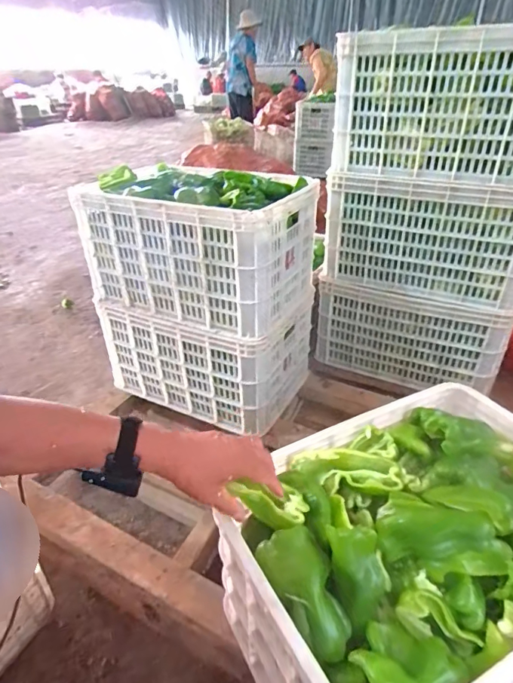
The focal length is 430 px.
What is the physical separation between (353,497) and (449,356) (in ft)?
2.183

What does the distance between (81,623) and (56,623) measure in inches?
1.89

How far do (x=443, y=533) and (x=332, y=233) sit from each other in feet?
2.774

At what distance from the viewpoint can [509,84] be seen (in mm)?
825

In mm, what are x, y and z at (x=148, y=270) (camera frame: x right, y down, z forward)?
(-252, -166, 1005)

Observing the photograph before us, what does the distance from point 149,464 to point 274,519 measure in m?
0.177

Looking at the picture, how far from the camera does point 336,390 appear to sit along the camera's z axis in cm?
130.2

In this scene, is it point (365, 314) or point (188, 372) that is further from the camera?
point (365, 314)

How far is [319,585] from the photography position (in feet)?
1.588

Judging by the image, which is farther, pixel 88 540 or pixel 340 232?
pixel 340 232

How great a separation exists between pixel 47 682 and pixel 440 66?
138.8 centimetres

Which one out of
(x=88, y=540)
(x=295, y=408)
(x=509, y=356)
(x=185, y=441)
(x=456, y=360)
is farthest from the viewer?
(x=509, y=356)

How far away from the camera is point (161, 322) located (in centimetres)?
106.4

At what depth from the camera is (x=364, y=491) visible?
2.034 ft

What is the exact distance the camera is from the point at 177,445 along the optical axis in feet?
1.745

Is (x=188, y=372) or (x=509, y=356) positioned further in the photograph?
(x=509, y=356)

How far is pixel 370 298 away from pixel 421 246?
0.195m

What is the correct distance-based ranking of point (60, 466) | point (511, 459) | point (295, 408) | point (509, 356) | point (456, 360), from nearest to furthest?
point (60, 466) < point (511, 459) < point (456, 360) < point (295, 408) < point (509, 356)

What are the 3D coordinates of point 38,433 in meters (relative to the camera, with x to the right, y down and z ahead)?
(-0.217, 0.092, 0.429)

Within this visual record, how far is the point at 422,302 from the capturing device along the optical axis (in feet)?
3.697

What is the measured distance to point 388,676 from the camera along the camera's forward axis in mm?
402

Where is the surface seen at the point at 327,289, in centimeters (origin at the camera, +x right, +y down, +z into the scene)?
(20.4, -14.9, 124.5)

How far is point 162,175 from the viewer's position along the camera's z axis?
1137 mm
